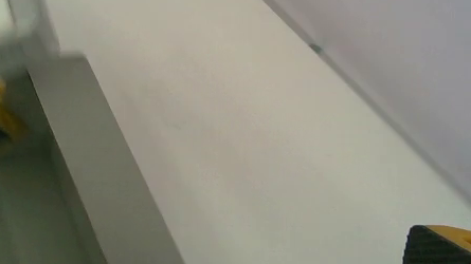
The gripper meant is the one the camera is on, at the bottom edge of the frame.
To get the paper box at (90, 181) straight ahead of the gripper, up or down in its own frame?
In the gripper frame, the vertical direction toward the paper box at (90, 181) is down.
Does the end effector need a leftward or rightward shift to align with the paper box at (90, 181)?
To center on the paper box at (90, 181), the arm must translate left.
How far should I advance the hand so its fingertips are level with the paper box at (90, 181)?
In the pointing direction, the distance still to close between the jaws and the paper box at (90, 181) is 3.4 inches.
